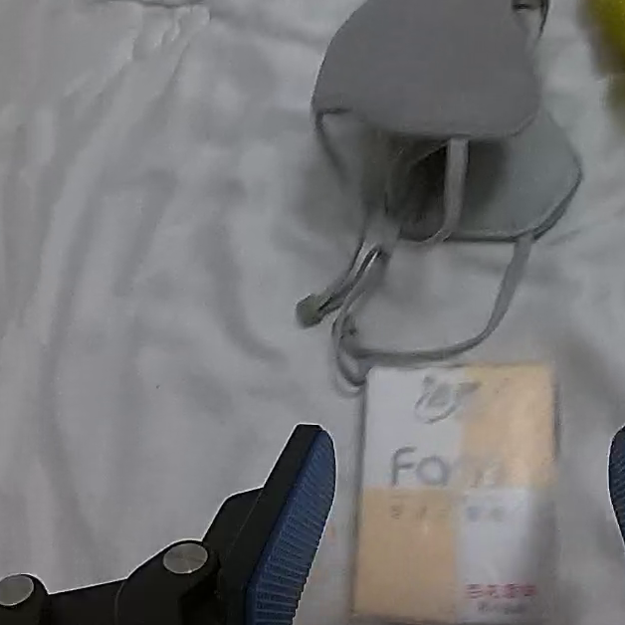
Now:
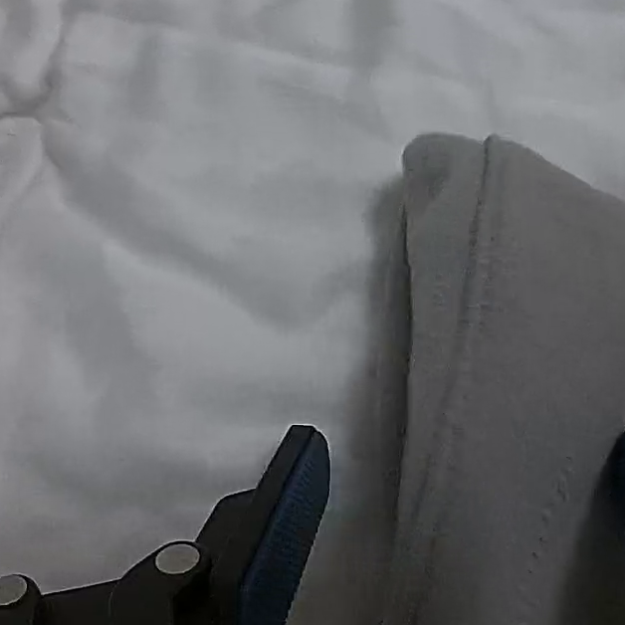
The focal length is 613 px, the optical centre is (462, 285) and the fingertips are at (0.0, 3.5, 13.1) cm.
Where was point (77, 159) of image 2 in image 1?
[233, 11]
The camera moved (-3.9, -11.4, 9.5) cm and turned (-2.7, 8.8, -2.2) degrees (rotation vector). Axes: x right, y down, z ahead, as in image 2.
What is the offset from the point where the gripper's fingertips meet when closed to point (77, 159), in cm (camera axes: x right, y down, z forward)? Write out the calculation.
In image 1: (233, 11)
Lens distortion: too large to triangulate
Depth ≈ 13.8 cm
Right of the camera ≈ -10.3 cm
Down from the camera ≈ -3.4 cm
Offset = (right, down, depth) − fingertips = (-10.3, -3.4, 13.8) − (0.0, 3.5, 13.1) = (-10.3, -6.9, 0.7) cm
Is that point where the fingertips would close? no
